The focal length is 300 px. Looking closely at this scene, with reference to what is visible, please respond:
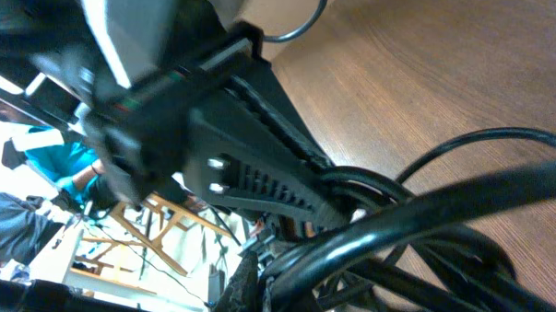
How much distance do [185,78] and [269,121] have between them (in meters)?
0.04

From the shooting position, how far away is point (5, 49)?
0.441ft

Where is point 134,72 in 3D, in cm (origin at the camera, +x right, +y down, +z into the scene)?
(-5.7, -3.3, 11.7)

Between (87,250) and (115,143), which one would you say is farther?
(87,250)

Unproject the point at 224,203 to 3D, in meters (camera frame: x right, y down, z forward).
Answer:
(-0.028, 0.025, 0.158)

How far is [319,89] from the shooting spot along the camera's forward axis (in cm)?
68.8

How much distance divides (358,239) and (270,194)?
0.259 feet

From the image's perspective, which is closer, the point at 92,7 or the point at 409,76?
the point at 92,7

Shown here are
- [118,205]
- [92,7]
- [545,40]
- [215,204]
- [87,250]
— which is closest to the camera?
[92,7]

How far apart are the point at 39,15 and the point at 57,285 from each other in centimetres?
19.1

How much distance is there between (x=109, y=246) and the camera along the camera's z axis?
2541 mm

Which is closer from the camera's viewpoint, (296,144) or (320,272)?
(320,272)

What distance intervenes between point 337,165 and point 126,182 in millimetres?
434

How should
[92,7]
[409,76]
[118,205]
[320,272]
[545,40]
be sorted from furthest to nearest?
1. [118,205]
2. [409,76]
3. [545,40]
4. [92,7]
5. [320,272]

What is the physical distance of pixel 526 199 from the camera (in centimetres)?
6.2

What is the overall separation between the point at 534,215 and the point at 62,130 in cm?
56.2

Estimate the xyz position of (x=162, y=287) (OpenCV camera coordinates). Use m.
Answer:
(-0.864, 0.990, 2.211)

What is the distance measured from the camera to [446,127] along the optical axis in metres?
0.42

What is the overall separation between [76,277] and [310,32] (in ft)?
5.20

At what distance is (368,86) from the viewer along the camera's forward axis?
0.58 meters

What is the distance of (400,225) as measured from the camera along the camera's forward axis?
0.07 metres

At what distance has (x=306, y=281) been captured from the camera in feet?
0.23

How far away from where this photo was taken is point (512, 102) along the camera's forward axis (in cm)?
38.1
